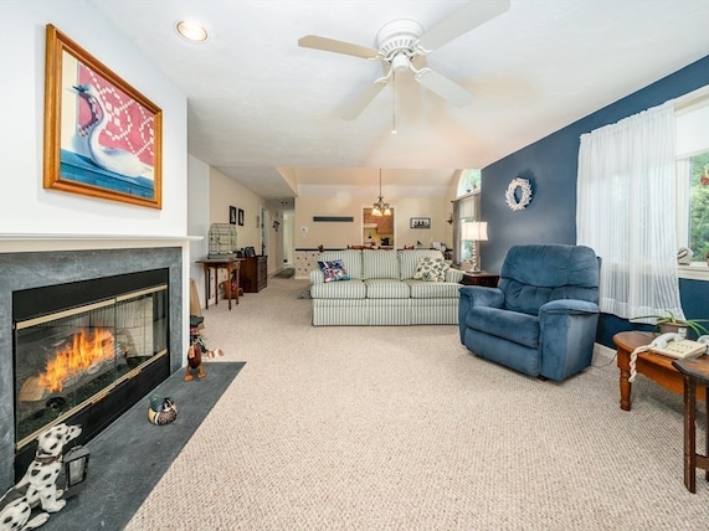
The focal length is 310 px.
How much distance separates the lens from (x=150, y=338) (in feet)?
7.41

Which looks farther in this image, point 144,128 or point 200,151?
point 200,151

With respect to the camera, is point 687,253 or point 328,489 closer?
point 328,489

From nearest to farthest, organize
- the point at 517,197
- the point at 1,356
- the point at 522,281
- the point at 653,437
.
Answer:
the point at 1,356, the point at 653,437, the point at 522,281, the point at 517,197

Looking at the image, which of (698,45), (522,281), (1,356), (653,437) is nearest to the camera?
(1,356)

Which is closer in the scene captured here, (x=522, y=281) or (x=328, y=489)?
(x=328, y=489)

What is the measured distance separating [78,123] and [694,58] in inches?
155

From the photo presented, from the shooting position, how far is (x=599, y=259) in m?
3.01

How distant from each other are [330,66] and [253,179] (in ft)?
15.8

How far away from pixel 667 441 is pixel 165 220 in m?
3.49

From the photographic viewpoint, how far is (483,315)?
8.99 ft

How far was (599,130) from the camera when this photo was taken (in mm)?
2969

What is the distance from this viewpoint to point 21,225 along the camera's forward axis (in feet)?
4.12

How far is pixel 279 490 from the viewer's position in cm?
133

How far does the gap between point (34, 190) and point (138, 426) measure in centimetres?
135

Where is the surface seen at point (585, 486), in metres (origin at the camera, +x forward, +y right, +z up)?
(1.37, 1.02, -0.98)

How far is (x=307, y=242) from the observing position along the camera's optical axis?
29.7 feet

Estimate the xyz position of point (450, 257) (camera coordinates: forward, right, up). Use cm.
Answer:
(831, 257, 21)

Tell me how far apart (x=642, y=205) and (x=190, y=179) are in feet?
17.7

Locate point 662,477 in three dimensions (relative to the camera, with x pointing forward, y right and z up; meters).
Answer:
(1.43, 1.42, -0.98)

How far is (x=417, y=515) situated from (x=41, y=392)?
1.75 metres

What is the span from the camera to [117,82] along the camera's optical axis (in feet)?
5.74

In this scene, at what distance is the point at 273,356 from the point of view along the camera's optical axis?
292 cm
